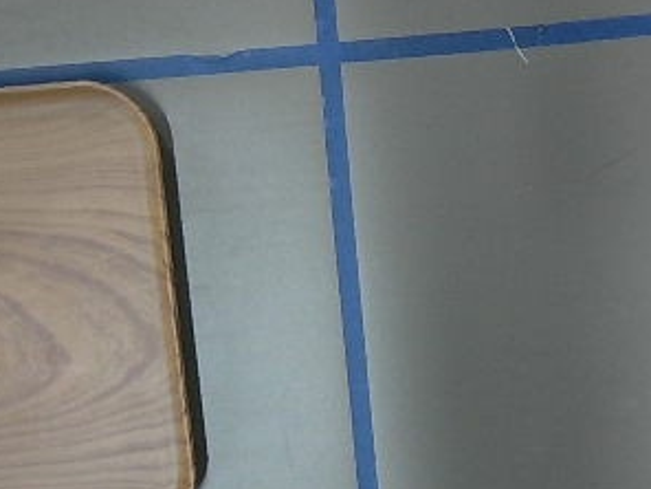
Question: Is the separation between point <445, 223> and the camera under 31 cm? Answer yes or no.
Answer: no

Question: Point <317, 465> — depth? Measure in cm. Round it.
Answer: Maybe 50 cm.

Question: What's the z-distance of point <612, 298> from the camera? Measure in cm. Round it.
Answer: 48 cm.

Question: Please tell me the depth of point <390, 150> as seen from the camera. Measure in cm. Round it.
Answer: I'd estimate 48 cm.

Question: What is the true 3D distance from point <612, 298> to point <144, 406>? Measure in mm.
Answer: Estimated: 233 mm.

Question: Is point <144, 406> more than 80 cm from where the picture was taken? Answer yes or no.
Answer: no

